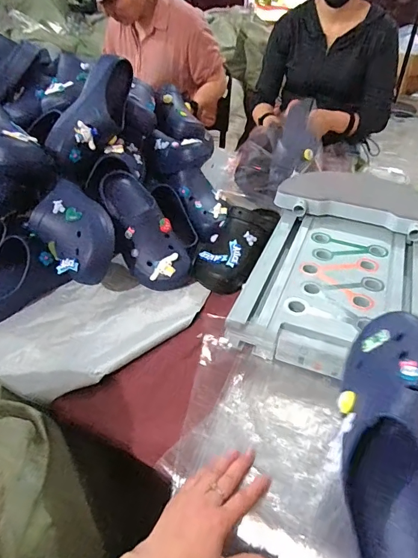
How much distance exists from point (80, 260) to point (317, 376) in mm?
435

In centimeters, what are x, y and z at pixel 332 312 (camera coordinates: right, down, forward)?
(19.7, 5.4, 64.1)

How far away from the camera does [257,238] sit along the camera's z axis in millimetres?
798

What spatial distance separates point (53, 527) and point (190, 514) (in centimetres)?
23.1

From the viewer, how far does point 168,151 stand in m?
0.988

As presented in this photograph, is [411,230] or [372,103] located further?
[372,103]

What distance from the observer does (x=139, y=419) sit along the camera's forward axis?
57.4 cm

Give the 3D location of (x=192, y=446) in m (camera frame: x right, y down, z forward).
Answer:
(-0.022, 0.219, 0.531)

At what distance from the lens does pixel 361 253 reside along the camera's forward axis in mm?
778

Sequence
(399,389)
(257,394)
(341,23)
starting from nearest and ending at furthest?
(399,389) < (257,394) < (341,23)

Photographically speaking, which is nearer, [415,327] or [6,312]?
[415,327]

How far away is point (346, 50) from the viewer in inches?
50.39

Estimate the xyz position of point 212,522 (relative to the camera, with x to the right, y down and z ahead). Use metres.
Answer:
(0.004, 0.262, 0.439)

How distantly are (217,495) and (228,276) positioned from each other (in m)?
0.383

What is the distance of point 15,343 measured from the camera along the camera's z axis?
2.254 ft

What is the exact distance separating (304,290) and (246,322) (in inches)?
4.81

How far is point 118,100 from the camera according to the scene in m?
0.883

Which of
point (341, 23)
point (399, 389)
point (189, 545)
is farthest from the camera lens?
point (341, 23)

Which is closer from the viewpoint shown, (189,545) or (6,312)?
(189,545)

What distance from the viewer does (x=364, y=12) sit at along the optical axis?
1.210 m

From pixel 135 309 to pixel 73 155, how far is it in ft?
1.172

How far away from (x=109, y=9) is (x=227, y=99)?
0.632 meters

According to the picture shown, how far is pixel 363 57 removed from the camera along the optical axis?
50.21 inches
